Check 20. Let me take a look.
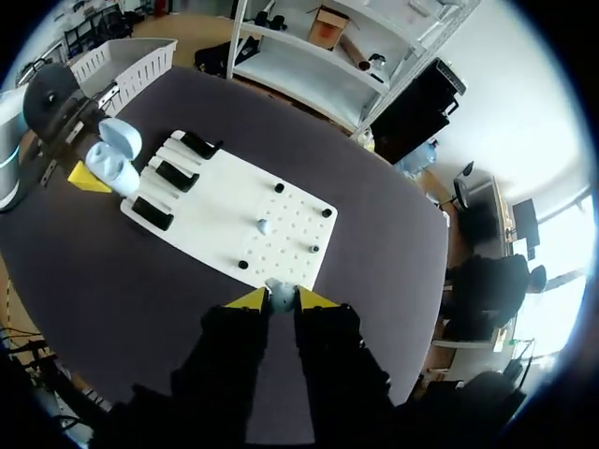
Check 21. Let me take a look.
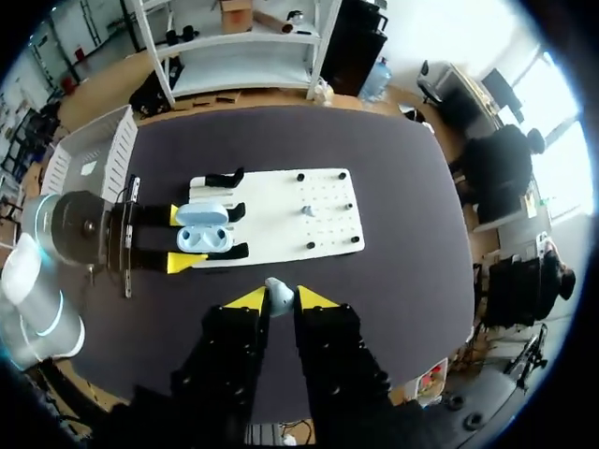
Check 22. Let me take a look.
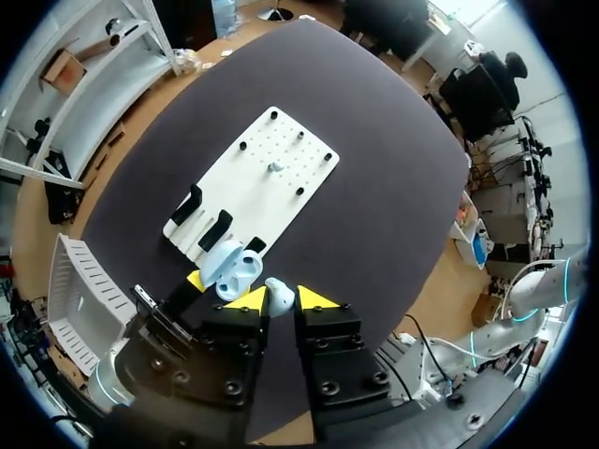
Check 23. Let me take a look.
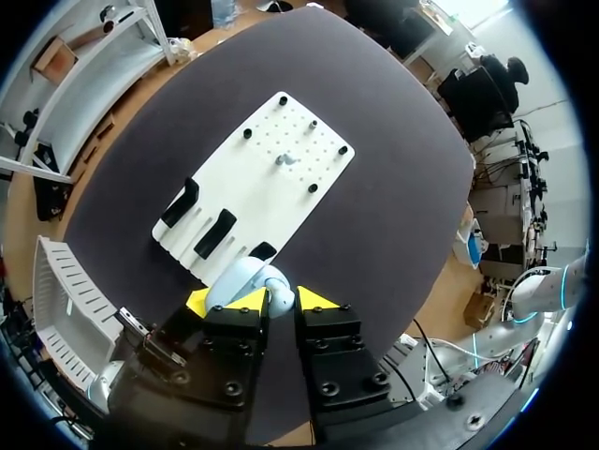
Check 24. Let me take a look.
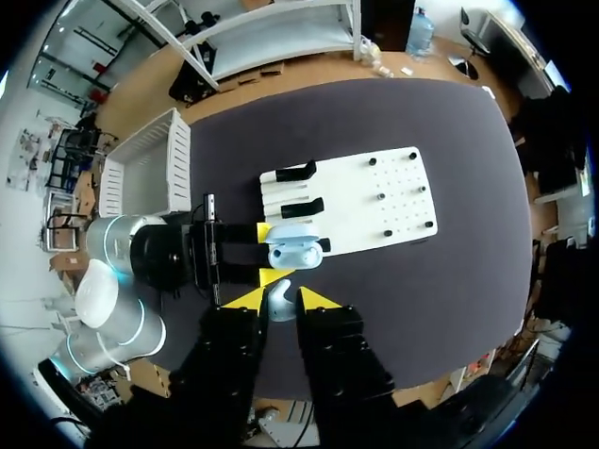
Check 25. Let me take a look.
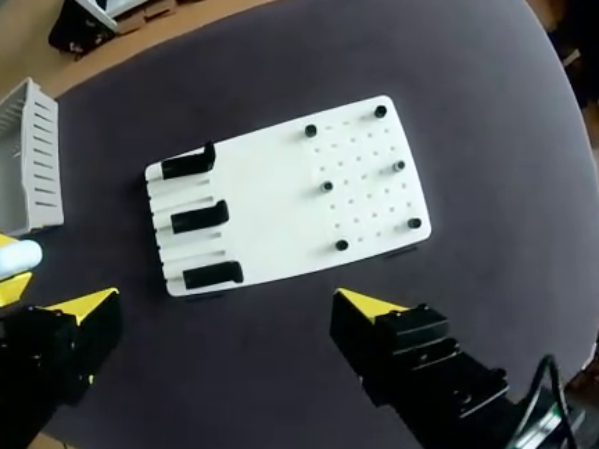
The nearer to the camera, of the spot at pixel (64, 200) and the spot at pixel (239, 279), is the spot at pixel (239, 279).
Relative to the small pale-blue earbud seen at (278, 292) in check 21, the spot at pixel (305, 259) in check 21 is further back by 8.5 in.
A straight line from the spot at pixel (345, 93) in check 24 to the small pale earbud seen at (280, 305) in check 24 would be 15.8 in long.
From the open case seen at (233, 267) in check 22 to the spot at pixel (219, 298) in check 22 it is 7.2 in.
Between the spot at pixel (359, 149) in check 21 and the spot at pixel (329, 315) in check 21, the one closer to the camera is the spot at pixel (329, 315) in check 21.
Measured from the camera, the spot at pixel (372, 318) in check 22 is 13.2 in away.
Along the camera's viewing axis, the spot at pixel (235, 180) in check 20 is 10.8 in out.
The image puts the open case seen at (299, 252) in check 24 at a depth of 7.1 in.
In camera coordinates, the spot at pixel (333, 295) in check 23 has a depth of 11.4 in.
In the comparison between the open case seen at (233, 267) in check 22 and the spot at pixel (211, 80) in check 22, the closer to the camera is the open case seen at (233, 267) in check 22.
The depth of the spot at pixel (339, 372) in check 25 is 12.0 in.
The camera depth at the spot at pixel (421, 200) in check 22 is 14.4 in.
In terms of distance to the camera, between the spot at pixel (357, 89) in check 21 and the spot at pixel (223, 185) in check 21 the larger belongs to the spot at pixel (357, 89) in check 21.
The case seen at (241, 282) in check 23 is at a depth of 4.0 in.
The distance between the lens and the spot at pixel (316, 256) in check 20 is 11.0 in.
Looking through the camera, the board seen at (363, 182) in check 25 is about 11.7 in away.
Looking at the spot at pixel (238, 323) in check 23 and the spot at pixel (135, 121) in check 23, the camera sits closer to the spot at pixel (238, 323) in check 23.
